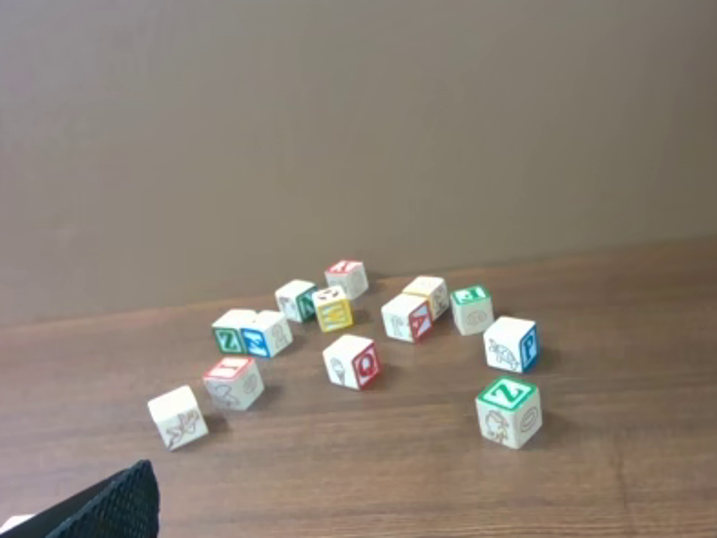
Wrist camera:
I need the width of the plain engraved cube at column 508, row 400.
Answer: The physical width of the plain engraved cube at column 508, row 400 comes out to 1.6 in.
I need the width of the pale cube at column 349, row 356.
Answer: The physical width of the pale cube at column 349, row 356 comes out to 1.6 in.
Estimate depth: the pale cube at column 349, row 356.
Answer: The pale cube at column 349, row 356 sits 17.9 in from the camera.
Checking: how far is the plain engraved cube at column 508, row 400 from my camera right now?
Answer: The image puts the plain engraved cube at column 508, row 400 at a depth of 14.7 in.
If I drew a straight line from the plain engraved cube at column 508, row 400 to the pale cube at column 349, row 356, how long would it be?
Answer: The segment joining the plain engraved cube at column 508, row 400 and the pale cube at column 349, row 356 has a length of 5.6 in.
